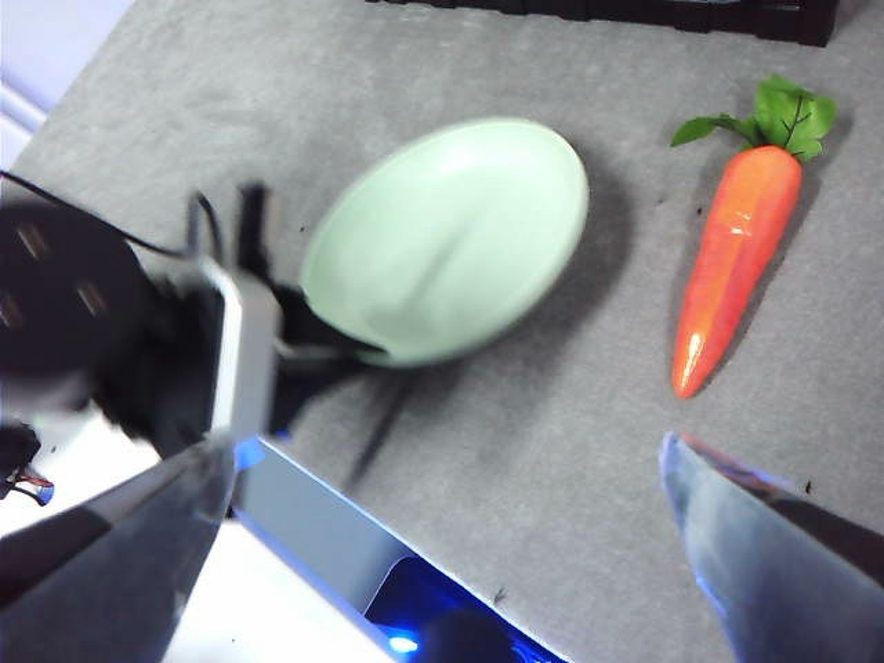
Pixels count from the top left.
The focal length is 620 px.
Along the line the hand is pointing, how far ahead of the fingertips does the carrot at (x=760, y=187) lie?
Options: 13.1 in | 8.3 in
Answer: 8.3 in
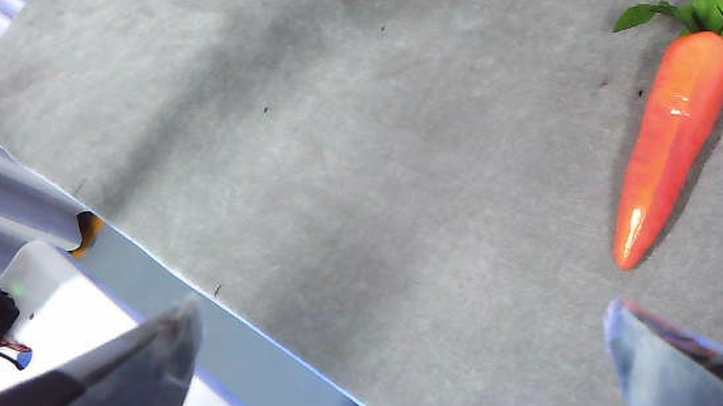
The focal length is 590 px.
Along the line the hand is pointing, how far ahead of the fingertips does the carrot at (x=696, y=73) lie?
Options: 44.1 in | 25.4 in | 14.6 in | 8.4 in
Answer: 8.4 in
